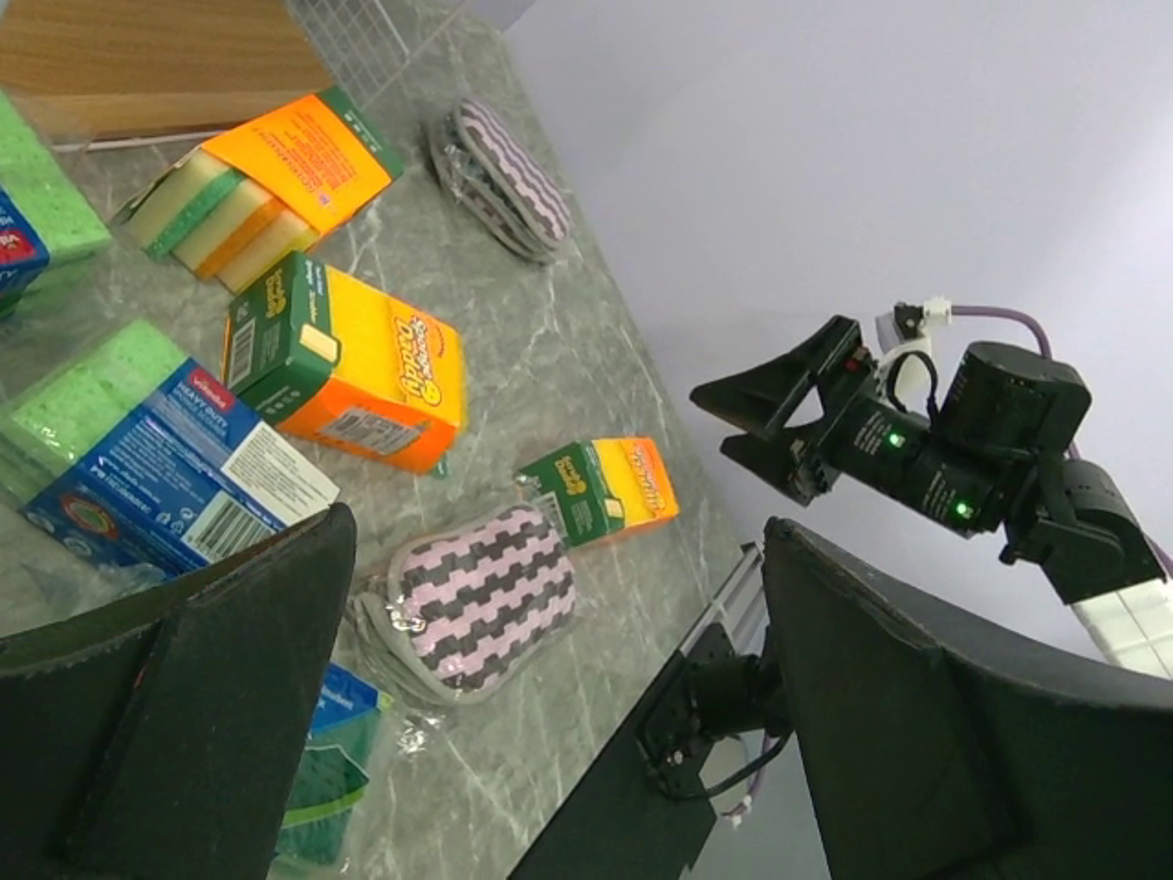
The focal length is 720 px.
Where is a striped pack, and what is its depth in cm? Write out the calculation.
Position in the image: (470, 596)
Endpoints: (414, 542), (525, 659)
Size in pixels = √((525 - 414)² + (659 - 542)²) = 161 px
True size ≈ 9.4 cm
Distance from the camera = focal length · true size / size in pixels = 720 · 9.4 / 161 = 42.0 cm
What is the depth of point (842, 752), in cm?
10.4
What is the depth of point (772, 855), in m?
0.659
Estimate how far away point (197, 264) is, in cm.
39.2
